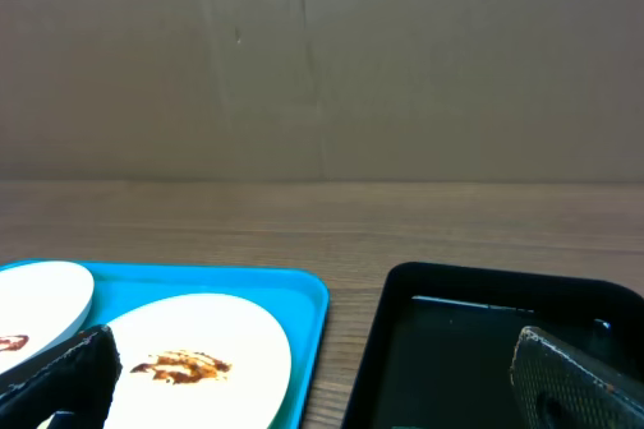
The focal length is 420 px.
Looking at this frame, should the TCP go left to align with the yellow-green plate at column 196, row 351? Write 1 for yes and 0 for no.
1
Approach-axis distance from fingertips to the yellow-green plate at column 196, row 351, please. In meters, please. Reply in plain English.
Measured along the approach axis, the fingertips are short of the yellow-green plate at column 196, row 351 by 0.189 meters.
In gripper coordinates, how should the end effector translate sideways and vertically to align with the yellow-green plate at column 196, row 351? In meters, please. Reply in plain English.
To line the gripper up with the yellow-green plate at column 196, row 351 in its own frame, it should move 0.099 meters left and 0.191 meters down.
